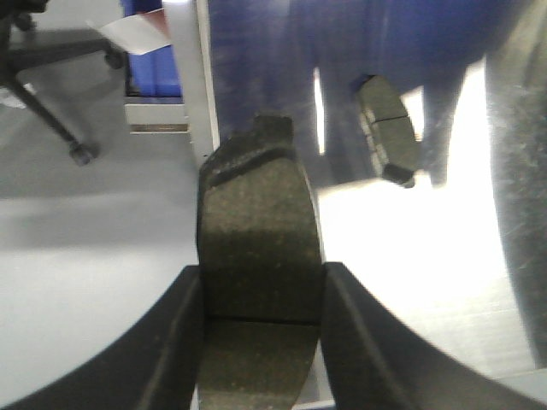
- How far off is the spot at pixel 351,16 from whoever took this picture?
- roughly 42.5 centimeters
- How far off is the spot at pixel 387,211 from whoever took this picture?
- roughly 33.8 centimeters
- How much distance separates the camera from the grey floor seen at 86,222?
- roughly 120.9 centimeters
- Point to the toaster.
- I can't see the toaster here.
